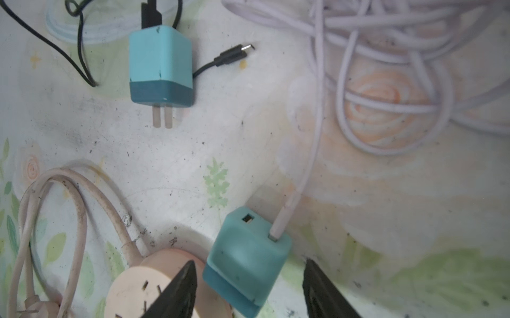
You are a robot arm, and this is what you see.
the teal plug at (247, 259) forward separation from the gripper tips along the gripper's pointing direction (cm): 0.6
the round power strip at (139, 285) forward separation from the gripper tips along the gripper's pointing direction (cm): 1.4
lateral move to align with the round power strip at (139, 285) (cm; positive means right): -7.9
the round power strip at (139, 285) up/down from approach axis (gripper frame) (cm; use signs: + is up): -3.9
